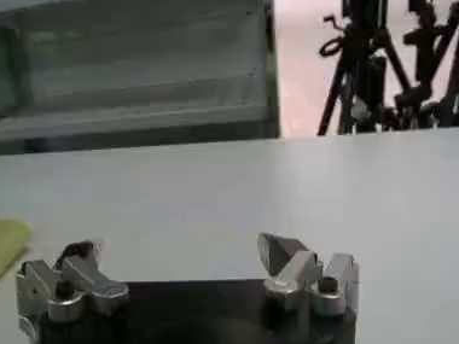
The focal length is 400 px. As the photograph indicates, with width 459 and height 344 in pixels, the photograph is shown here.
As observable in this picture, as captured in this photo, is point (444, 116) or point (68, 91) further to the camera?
point (68, 91)

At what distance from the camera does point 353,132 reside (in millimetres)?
1093

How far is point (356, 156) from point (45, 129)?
0.922 m

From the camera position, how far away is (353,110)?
1065mm

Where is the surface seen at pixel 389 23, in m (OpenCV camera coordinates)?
(0.495, -0.465, 1.313)

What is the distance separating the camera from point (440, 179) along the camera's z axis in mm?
435

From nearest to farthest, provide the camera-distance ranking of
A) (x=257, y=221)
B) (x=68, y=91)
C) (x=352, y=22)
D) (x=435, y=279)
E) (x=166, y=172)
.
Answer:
(x=435, y=279) → (x=257, y=221) → (x=166, y=172) → (x=352, y=22) → (x=68, y=91)

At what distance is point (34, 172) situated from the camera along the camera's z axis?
0.576 metres

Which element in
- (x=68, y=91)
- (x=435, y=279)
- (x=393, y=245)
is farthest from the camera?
(x=68, y=91)

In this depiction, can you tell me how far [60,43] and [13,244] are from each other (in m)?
1.200

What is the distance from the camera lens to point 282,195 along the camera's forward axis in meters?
0.432

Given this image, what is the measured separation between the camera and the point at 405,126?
1.116 m

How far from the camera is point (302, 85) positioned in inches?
54.31

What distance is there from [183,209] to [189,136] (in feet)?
3.355

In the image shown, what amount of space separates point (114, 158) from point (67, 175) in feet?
0.254

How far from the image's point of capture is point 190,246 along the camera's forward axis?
0.355 m

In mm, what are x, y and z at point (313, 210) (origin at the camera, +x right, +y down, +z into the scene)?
(78, 36, 396)

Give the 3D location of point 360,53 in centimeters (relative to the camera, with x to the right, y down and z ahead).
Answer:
(33.1, -30.3, 106.9)

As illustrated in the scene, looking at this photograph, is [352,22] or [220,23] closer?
[352,22]

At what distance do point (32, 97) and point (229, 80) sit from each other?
757 mm

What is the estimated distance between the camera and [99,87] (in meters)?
1.419

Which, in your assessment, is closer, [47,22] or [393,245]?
[393,245]

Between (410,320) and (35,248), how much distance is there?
319 millimetres
